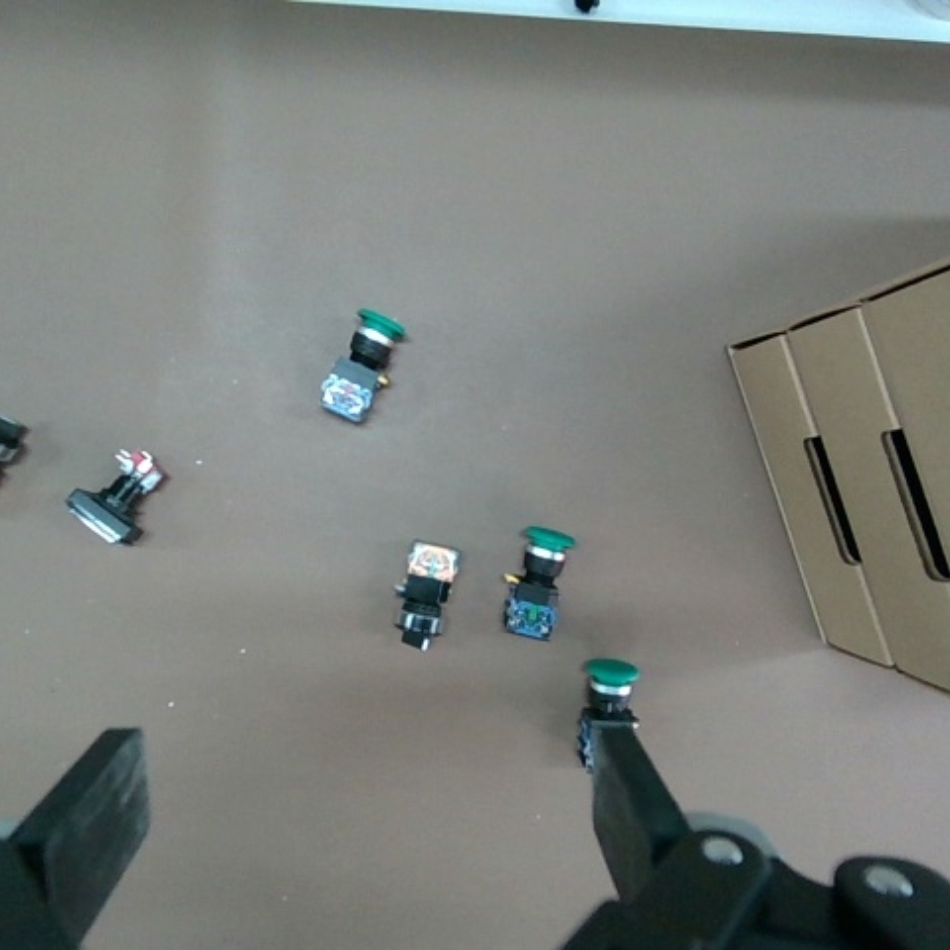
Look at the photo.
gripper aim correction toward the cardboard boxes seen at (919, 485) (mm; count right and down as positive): 289, -25
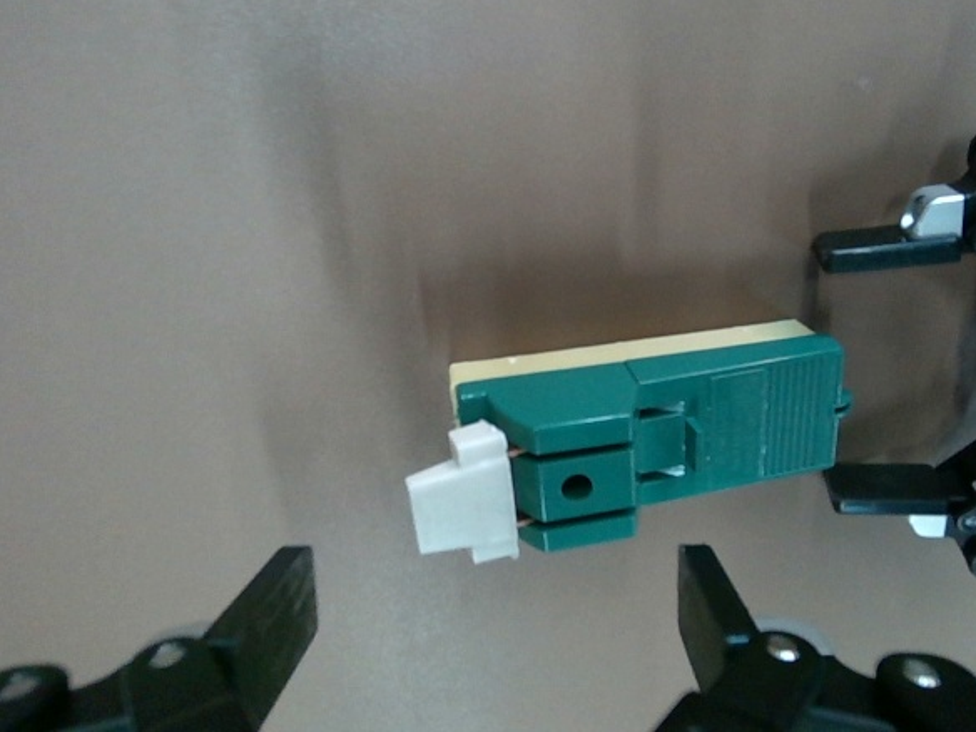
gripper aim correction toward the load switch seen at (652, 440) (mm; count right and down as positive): 45, -25
